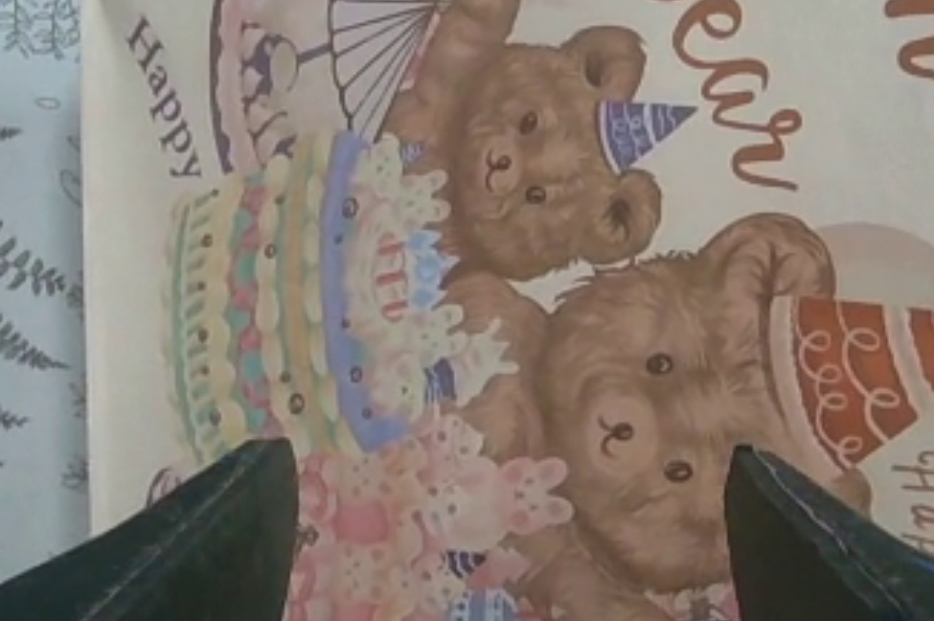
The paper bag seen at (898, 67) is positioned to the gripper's right.
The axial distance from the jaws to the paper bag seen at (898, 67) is 2.2 inches.
